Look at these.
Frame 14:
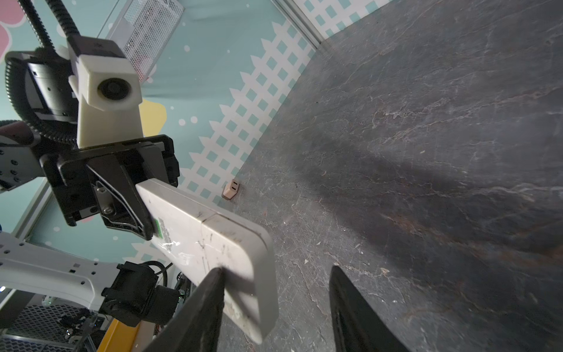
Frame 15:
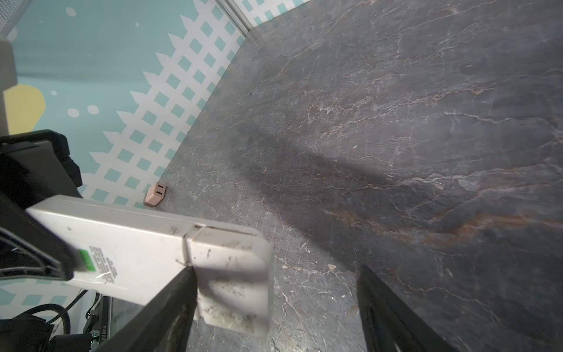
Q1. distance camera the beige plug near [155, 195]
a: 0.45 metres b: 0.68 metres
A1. a: 0.45 metres

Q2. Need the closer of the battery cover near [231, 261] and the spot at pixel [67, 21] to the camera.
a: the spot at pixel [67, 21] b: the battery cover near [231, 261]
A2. b: the battery cover near [231, 261]

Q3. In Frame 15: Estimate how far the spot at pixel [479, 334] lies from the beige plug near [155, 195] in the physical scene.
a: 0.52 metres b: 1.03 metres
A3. a: 0.52 metres

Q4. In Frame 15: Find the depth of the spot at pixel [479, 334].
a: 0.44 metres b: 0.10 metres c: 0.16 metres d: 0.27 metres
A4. b: 0.10 metres

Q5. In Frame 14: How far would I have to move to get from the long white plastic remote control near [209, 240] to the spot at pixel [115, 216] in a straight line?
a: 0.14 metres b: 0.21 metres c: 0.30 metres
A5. a: 0.14 metres

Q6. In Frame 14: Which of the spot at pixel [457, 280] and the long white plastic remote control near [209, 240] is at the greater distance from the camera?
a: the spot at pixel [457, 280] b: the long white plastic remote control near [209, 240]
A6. a: the spot at pixel [457, 280]

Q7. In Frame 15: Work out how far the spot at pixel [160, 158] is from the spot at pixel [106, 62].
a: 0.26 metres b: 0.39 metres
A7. a: 0.26 metres

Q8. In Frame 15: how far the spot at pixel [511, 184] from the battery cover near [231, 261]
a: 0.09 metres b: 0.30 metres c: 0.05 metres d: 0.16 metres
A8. d: 0.16 metres

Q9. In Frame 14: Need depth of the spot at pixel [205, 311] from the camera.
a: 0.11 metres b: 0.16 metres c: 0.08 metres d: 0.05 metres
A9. c: 0.08 metres

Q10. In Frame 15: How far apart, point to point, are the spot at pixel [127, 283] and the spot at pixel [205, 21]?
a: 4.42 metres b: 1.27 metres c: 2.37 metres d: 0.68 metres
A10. d: 0.68 metres

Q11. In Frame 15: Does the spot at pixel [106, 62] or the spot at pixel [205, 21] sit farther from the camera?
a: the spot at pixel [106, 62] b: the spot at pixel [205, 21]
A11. b: the spot at pixel [205, 21]

